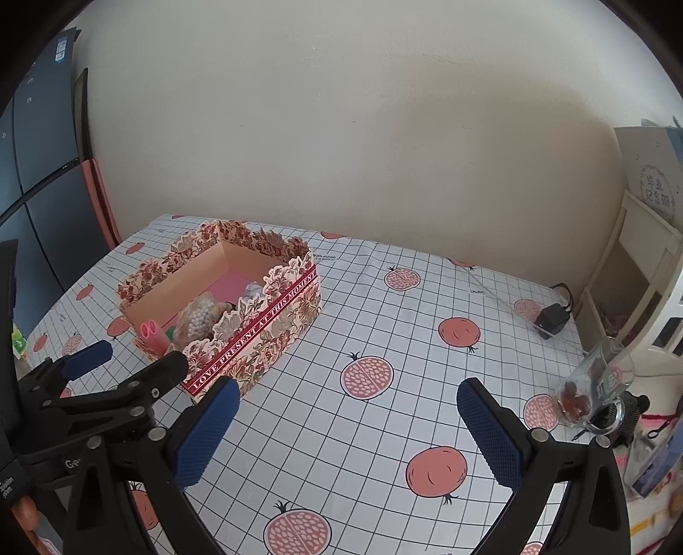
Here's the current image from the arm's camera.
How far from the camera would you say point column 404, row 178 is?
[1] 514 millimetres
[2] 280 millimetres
1
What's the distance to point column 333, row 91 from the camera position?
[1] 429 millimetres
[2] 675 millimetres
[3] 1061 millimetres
1
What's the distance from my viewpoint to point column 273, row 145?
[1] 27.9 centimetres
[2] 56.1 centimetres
2
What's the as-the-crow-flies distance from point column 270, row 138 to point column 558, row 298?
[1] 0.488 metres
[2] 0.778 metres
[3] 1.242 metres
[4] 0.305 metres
2
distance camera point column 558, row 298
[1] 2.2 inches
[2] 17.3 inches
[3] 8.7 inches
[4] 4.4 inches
2
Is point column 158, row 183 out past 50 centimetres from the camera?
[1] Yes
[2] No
1
